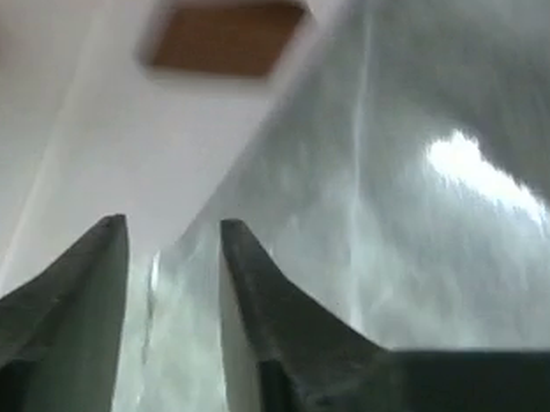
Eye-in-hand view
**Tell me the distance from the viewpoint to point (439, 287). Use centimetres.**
approx. 18.4 cm

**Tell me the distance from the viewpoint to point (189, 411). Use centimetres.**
approx. 28.3 cm

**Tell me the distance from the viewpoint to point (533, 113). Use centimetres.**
approx. 15.4 cm

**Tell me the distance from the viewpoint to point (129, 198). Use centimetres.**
approx. 19.7 cm

